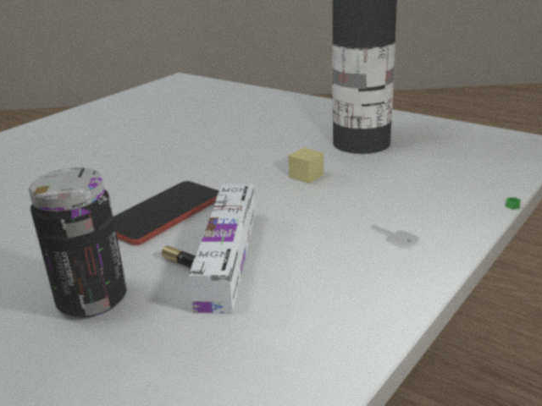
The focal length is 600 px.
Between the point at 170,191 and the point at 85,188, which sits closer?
the point at 85,188

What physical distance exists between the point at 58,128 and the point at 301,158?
48.9cm

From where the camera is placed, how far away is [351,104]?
85.6 centimetres

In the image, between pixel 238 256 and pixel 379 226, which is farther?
pixel 379 226

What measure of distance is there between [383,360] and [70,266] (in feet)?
0.928

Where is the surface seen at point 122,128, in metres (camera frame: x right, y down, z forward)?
(-0.255, -0.127, 1.035)

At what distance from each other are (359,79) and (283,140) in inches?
6.72

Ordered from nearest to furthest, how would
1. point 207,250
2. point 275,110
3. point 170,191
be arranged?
point 207,250
point 170,191
point 275,110

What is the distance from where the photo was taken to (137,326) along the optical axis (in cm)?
55.1

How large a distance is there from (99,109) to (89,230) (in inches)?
26.19

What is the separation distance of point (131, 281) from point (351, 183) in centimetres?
32.5

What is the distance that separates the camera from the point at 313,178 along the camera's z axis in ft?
2.653

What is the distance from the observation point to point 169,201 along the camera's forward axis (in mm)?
758

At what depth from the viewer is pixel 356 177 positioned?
816mm

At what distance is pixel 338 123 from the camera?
88.6 cm

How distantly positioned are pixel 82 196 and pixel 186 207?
0.769 ft

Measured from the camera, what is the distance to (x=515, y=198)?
0.721 metres

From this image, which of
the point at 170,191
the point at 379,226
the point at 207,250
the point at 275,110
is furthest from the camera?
the point at 275,110

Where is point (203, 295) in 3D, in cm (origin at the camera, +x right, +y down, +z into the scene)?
(-6.2, 8.5, 55.5)

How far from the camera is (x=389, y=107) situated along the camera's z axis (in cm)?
87.1

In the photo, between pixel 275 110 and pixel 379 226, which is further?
pixel 275 110

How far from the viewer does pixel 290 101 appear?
3.702 ft

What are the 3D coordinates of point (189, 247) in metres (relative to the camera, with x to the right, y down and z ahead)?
(-0.091, 0.050, 0.673)
